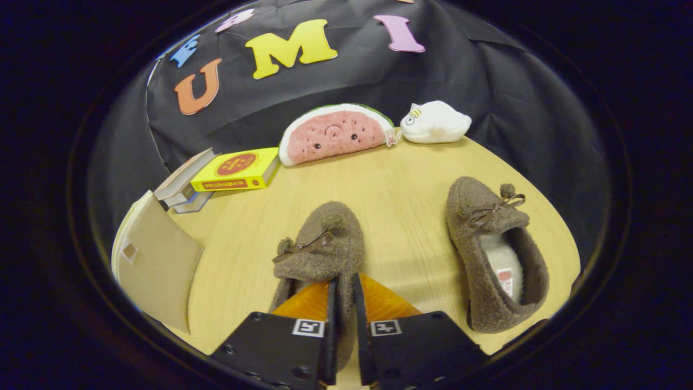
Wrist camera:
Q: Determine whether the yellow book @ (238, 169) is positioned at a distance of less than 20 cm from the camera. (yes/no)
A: no
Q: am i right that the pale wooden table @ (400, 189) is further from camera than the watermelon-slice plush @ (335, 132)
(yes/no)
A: no
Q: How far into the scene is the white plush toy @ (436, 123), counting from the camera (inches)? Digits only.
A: 14.5
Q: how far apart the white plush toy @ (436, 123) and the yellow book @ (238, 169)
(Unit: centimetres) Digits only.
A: 53.2
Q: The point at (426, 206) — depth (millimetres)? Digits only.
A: 249
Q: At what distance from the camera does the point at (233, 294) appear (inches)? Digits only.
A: 5.8
